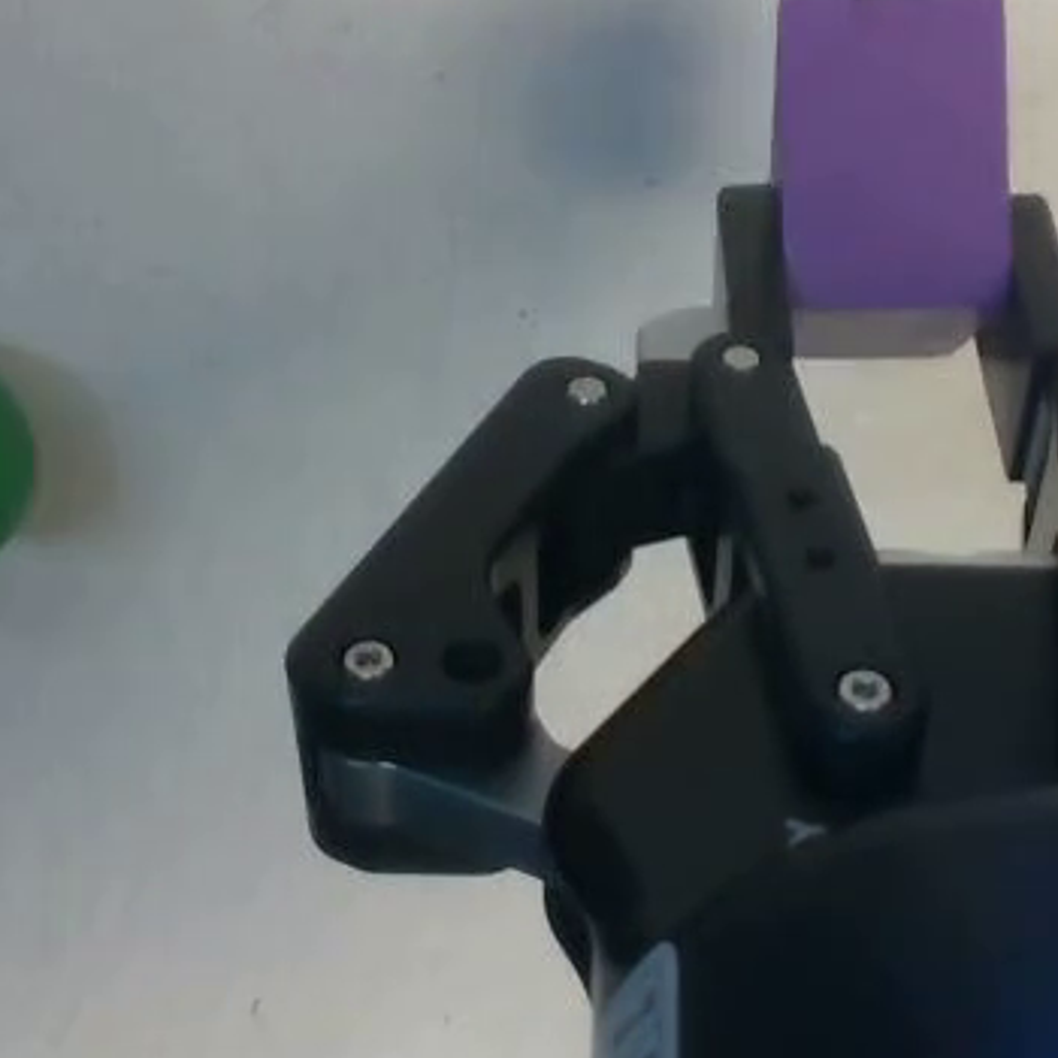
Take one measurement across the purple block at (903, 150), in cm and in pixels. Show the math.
Actual span: about 2.6 cm
Opposite edges: (774, 154), (1007, 148)
Apparent span = sqrt((1007 - 774)^2 + (154 - 148)^2) = 233 px
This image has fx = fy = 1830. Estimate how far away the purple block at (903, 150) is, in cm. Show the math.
Depth = focal length * actual span / apparent span = 1830 * 2.6 / 233 = 20.4 cm
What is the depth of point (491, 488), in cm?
17.5
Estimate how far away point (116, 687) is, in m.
0.389
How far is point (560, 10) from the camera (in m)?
0.293
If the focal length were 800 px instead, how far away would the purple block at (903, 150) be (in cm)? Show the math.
Depth = focal length * actual span / apparent span = 800 * 2.6 / 233 = 8.9 cm
